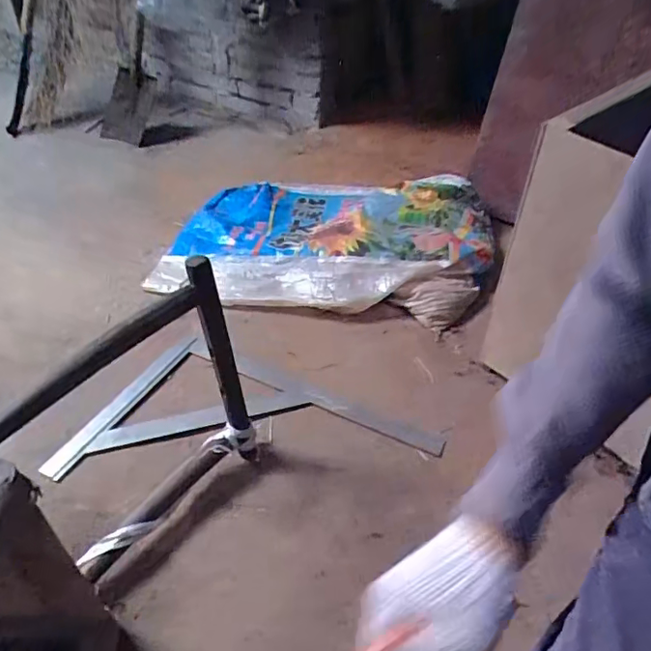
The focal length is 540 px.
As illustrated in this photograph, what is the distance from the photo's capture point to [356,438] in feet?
3.306

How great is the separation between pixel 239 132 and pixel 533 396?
1.737m

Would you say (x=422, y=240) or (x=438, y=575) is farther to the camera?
(x=422, y=240)

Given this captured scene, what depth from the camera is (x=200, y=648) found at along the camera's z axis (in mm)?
712

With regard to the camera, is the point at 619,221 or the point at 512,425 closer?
the point at 619,221

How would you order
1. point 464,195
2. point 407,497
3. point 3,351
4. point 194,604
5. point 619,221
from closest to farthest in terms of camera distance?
point 619,221 → point 194,604 → point 407,497 → point 3,351 → point 464,195

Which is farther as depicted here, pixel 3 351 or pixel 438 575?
pixel 3 351

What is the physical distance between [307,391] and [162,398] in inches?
11.19

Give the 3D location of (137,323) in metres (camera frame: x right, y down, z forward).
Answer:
(-0.244, -0.003, 0.698)

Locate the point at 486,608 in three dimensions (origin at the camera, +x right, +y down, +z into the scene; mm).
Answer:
(106, 186, 355)

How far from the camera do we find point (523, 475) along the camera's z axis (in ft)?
1.268

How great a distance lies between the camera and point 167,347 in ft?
3.725

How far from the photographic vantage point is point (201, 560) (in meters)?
0.807

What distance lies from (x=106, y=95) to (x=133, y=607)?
1793 mm

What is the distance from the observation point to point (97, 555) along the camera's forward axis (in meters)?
0.760

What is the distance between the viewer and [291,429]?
3.322 ft

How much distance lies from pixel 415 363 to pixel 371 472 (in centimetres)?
28.7

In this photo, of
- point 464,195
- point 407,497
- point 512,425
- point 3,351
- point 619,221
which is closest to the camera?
point 619,221

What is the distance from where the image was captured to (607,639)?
298 millimetres

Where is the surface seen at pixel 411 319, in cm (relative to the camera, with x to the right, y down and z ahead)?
(19.6, -1.4, 122.2)

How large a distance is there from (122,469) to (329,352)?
47.4 cm

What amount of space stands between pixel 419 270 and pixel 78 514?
0.834m

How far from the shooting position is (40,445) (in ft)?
3.233
